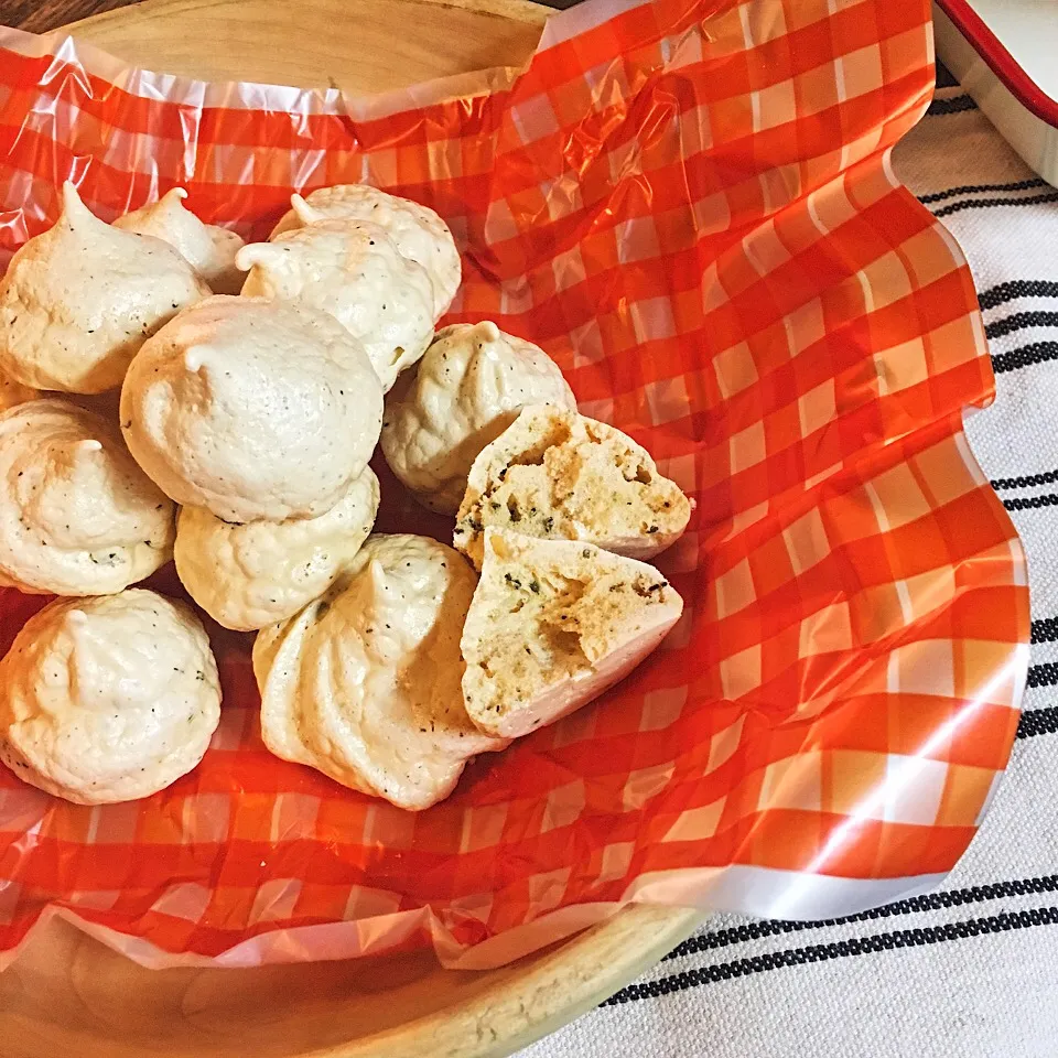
I'd like the distance from the camera to the cracked meringue cookie at [377, 676]. Report lengths in centimeters. Approximately 28 cm.
Order the spot at [148, 678] and the spot at [140, 65] by distance to the camera: which is closest? The spot at [148, 678].
What distance separates the spot at [972, 2] from the camera? Report lengths in centimeters. Approximately 35 cm.
Give me the direct distance from the spot at [972, 2] to the cracked meringue cookie at [377, 676]. Report lengths in centimeters. Approximately 21 cm.
I want to know how far the spot at [28, 440] is from the spot at [140, 65]. Report lengths in centimeters. Approximately 11 cm.
Along the viewing direction, how far away is the spot at [28, 440]? Report lengths in centimeters. Approximately 27 cm.
